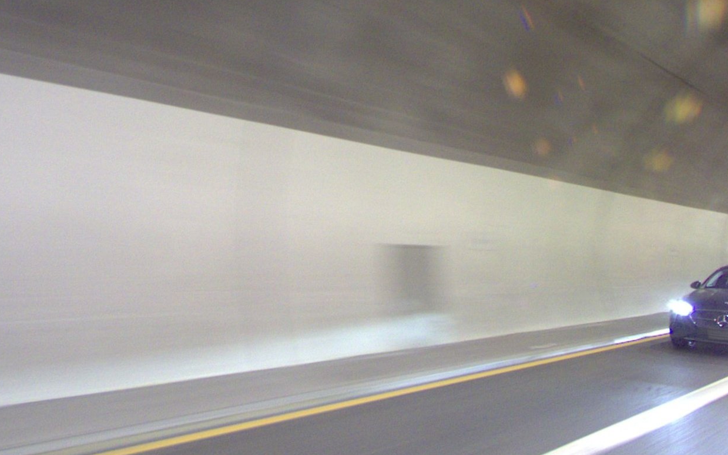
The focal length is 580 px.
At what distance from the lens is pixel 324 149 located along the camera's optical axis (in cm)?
805

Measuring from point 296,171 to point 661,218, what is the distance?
12.9m

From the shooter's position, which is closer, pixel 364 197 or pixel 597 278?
pixel 364 197

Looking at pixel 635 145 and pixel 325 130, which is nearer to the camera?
pixel 325 130

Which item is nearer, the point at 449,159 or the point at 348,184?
the point at 348,184

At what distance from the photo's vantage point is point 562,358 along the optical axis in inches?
355

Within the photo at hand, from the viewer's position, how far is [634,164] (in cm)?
1471

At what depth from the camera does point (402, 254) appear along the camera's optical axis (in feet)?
30.6

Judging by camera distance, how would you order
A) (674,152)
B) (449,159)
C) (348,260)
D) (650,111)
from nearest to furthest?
(348,260)
(449,159)
(650,111)
(674,152)

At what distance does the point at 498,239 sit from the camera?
1130 cm

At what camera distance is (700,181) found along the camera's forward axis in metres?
18.1

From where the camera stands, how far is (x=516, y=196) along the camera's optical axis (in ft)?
38.2

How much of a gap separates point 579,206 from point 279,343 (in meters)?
8.79

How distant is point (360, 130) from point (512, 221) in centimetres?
454

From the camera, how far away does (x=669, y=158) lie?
15.9 meters

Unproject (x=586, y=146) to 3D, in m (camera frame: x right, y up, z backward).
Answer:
(4.67, 1.63, -12.84)

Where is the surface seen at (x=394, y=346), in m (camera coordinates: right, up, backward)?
(0.45, -1.72, -8.72)

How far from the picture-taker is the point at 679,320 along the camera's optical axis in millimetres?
10293

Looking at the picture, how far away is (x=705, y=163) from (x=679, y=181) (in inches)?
58.3

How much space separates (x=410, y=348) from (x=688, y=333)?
4828 millimetres

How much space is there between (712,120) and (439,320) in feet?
35.6

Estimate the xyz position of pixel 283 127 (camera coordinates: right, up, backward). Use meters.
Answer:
(-1.03, 1.23, -7.50)

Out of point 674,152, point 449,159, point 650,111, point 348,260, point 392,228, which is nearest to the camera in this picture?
point 348,260
